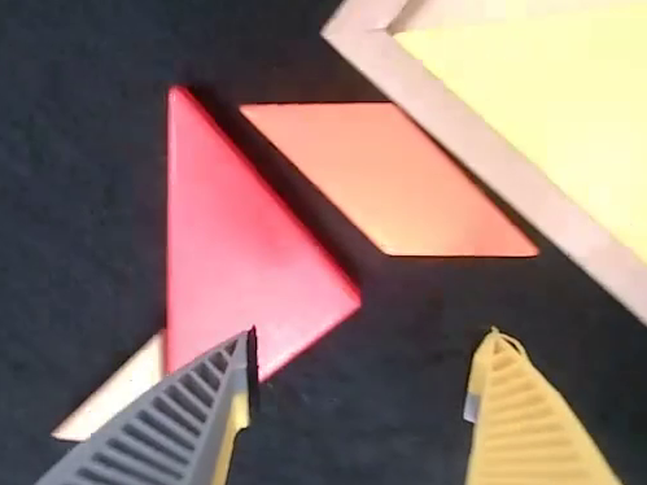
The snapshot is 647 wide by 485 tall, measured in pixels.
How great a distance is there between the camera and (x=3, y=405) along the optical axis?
0.174 metres

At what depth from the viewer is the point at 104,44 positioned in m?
0.140

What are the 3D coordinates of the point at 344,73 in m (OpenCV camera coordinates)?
(0.005, -0.040, 0.140)

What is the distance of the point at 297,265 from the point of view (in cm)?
15.3

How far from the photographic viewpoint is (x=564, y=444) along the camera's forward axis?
0.304ft

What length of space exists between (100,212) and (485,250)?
0.099 meters

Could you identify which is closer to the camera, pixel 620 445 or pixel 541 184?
pixel 541 184

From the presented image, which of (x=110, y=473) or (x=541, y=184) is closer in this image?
(x=110, y=473)

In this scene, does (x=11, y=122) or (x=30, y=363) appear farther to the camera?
(x=30, y=363)

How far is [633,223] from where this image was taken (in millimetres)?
140

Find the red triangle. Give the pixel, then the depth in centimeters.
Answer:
(235,269), 15.3 centimeters

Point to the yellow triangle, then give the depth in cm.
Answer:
[584,112], 13.4 cm

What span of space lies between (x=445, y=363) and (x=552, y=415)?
62 mm

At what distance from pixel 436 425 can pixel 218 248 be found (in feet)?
0.258

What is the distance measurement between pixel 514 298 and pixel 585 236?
23 mm

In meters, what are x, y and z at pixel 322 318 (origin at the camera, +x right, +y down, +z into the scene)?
(0.000, 0.020, 0.154)

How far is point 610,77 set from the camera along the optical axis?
0.133 m

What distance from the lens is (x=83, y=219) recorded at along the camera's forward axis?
15.4 centimetres

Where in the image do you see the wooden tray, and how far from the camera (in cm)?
(521, 188), 14.1 cm

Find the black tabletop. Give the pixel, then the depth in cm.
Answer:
[1,112], 14.6 cm

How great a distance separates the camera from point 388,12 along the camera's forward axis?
0.132m
